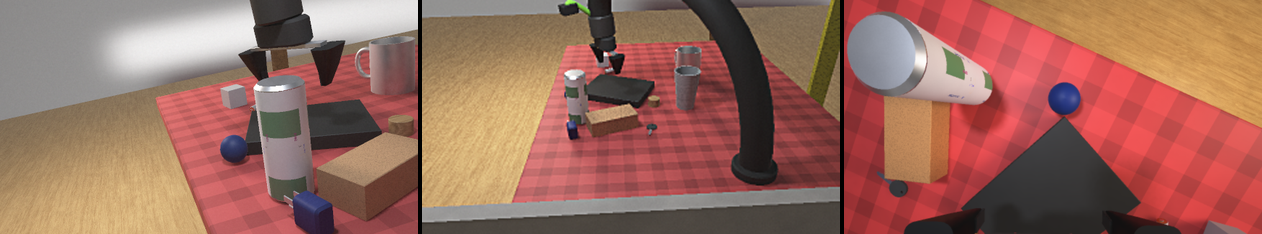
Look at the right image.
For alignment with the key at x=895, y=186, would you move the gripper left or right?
left
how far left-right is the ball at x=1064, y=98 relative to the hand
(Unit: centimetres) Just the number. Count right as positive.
2.3
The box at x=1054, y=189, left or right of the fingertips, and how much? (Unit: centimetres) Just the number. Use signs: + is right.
1.3
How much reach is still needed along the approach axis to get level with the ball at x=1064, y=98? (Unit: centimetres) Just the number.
3.6
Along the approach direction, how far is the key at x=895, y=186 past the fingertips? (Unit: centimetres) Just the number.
9.5
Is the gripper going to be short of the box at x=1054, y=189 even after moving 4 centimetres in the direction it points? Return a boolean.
true
